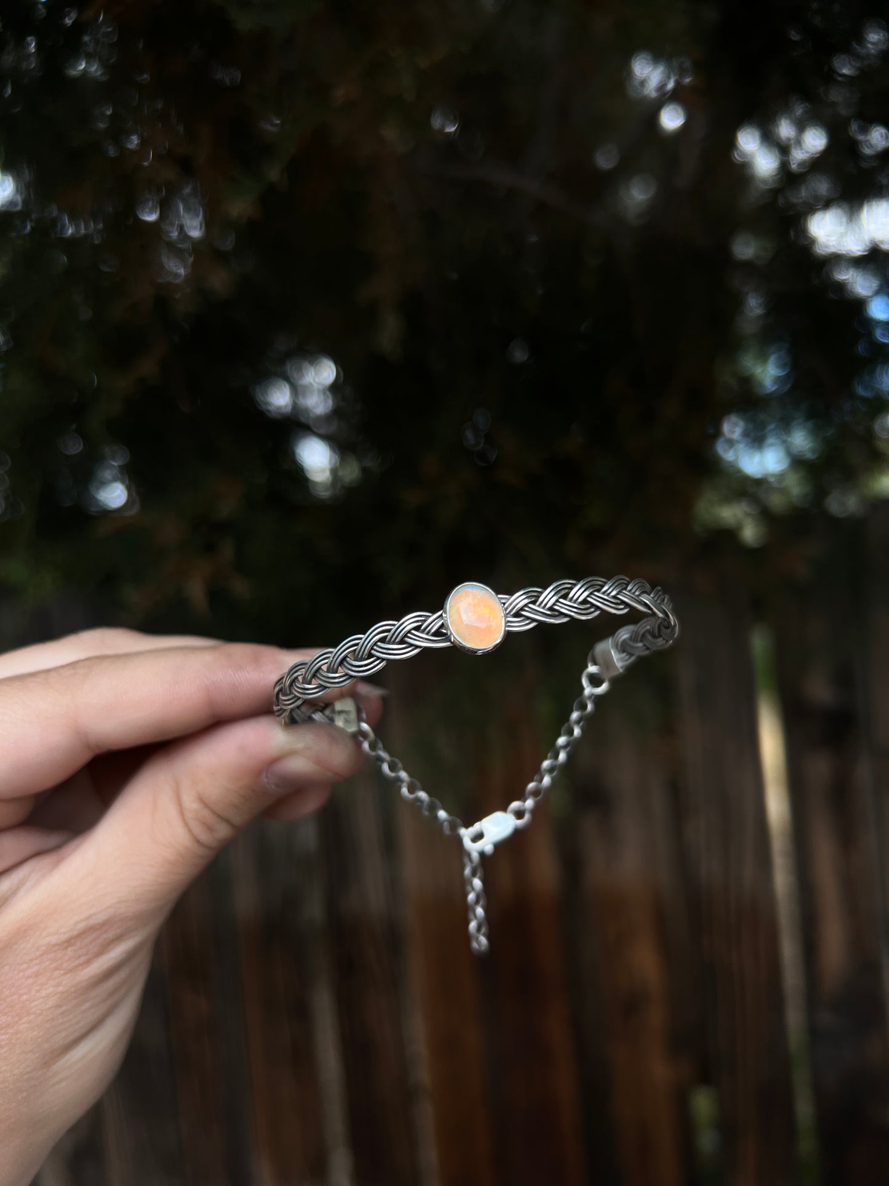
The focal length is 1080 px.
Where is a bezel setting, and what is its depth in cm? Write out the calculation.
Position in the image: (451, 630)
Endpoints: (467, 581), (480, 653)
Apparent size = sqrt((480 - 467)**2 + (653 - 581)**2) = 73 px
Real size ~ 1.1 cm
Distance = focal length * real size / apparent size = 1080 * 1.1 / 73 = 16.3 cm
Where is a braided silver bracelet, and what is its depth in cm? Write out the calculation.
Position in the image: (482, 637)
Endpoints: (286, 722), (670, 601)
Apparent size = sqrt((670 - 286)**2 + (722 - 601)**2) = 403 px
Real size ~ 6.2 cm
Distance = focal length * real size / apparent size = 1080 * 6.2 / 403 = 16.6 cm
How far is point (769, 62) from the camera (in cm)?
20.0
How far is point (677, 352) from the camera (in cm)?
23.5
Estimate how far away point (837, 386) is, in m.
0.227
